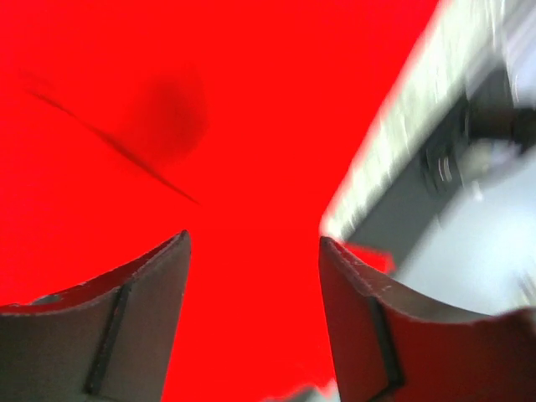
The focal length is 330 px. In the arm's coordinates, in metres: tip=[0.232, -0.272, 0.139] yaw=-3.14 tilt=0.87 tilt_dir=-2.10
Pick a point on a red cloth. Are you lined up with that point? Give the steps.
Red cloth: at (281, 81)
Spot straight below the gripper: (177, 202)
Offset right in the picture ≈ 0.092 m
Offset up in the picture ≈ 0.100 m
Picture right, in the arm's axes = (cos(yaw), sin(yaw)) = (cos(-3.14), sin(-3.14)) = (-1.000, -0.002)
Picture up, in the arm's axes = (-sin(yaw), cos(yaw)) = (0.002, -1.000)
Move = offset right × picture right + offset up × picture up = 0.092 × (-1.000, -0.002) + 0.100 × (0.002, -1.000) = (-0.092, -0.100) m
Target = tip + move = (0.232, -0.272) + (-0.092, -0.100) = (0.140, -0.372) m
Length of the move = √((-0.092)² + (-0.100)²) = 0.136 m
Lined up (within 0.02 m)? 0.136 ≥ 0.02, so no
